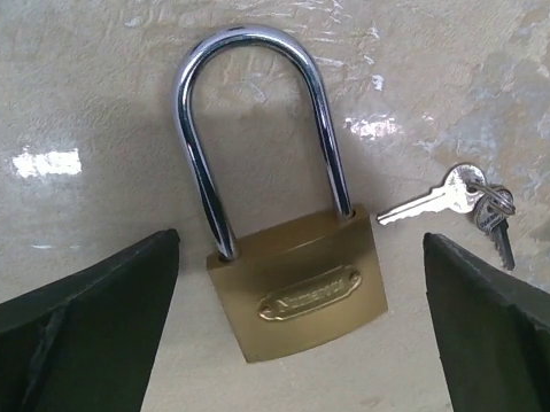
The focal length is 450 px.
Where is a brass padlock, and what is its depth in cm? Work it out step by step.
Position in the image: (299, 287)
Endpoints: (204, 210), (340, 164)
Span in pixels = √((340 − 204)² + (210 − 164)²) = 144 px
Actual span ≈ 4.7 cm
Distance from the camera = focal length × actual span ÷ span in pixels = 450 × 4.7 ÷ 144 = 14.7 cm
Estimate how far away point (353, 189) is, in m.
0.161
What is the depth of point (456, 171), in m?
0.169
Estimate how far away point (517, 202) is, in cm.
18.4
